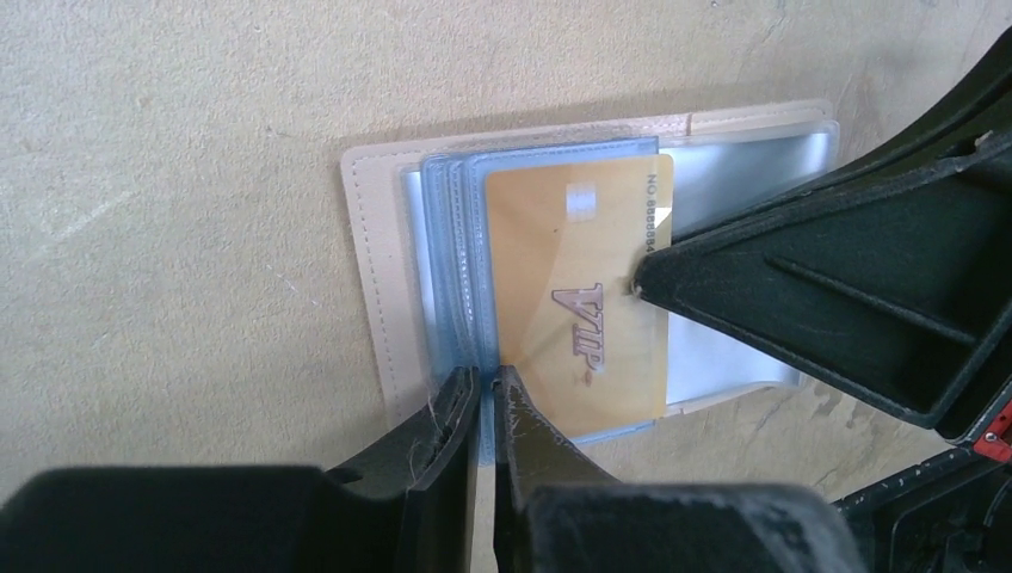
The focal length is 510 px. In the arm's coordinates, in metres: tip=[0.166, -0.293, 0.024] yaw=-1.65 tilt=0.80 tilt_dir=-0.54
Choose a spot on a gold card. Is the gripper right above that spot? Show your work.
Gold card: pixel (581, 214)
Spot straight below the gripper: (470, 365)
Error right in the picture ≈ 0.023 m
Error up in the picture ≈ 0.047 m
Picture right, in the arm's axes = (cos(yaw), sin(yaw)) = (cos(-1.65), sin(-1.65)) = (-0.079, -0.997)
Picture up, in the arm's axes = (-sin(yaw), cos(yaw)) = (0.997, -0.079)
Move = error right × picture right + error up × picture up = 0.023 × (-0.079, -0.997) + 0.047 × (0.997, -0.079) = (0.045, -0.027) m
Goal = tip + move = (0.166, -0.293) + (0.045, -0.027) = (0.211, -0.320) m
Length of the move = √(0.045² + (-0.027)²) = 0.052 m
Lined up (within 0.02 m)? 0.052 ≥ 0.02, so no
